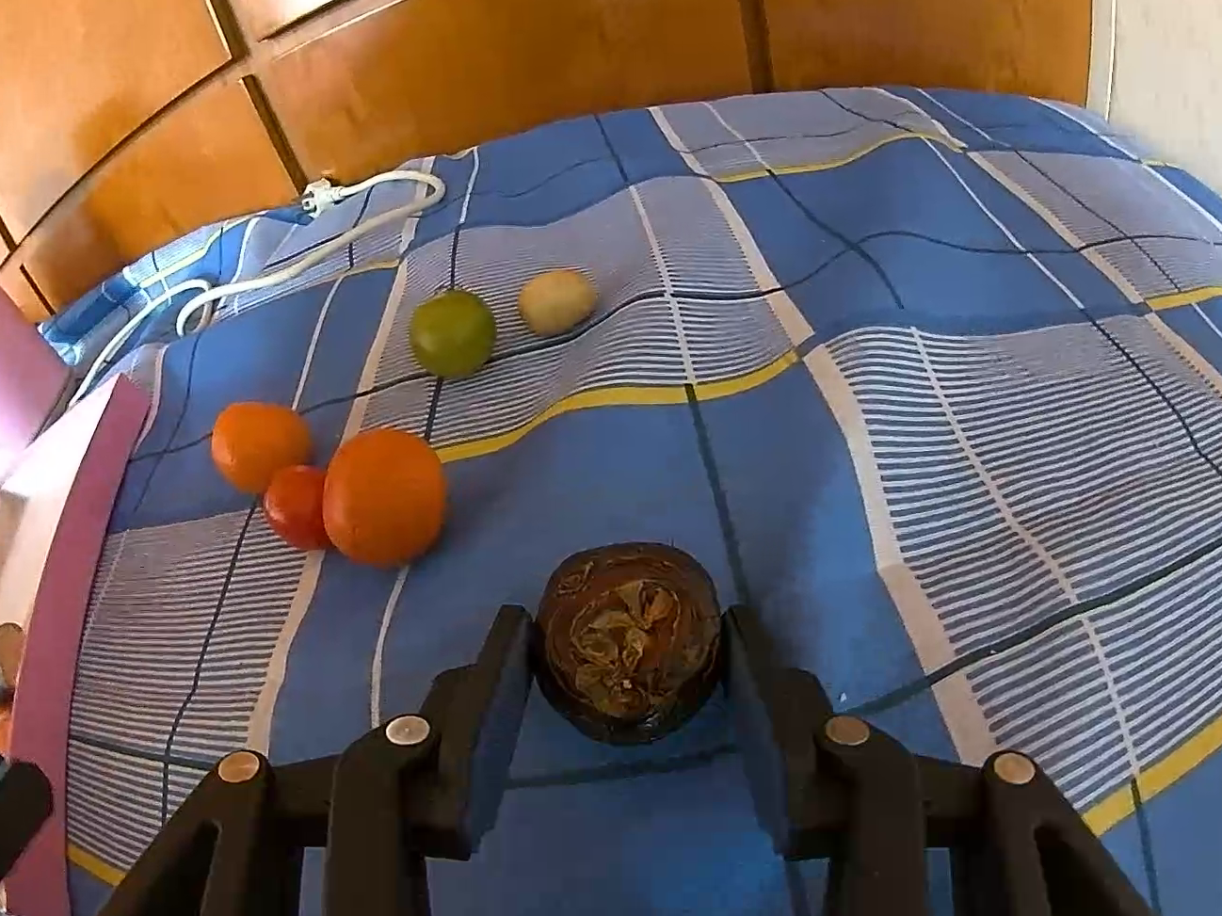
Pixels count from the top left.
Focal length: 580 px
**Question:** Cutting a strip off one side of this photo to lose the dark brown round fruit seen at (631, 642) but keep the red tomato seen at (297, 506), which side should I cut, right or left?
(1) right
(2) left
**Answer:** (1)

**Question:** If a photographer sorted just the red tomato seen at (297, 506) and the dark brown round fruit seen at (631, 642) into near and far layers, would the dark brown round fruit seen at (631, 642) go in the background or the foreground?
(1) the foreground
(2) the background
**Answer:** (1)

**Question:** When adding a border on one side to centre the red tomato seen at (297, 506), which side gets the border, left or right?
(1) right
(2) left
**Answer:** (2)

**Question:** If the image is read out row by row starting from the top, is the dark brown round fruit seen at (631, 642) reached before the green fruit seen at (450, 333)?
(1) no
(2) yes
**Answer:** (1)

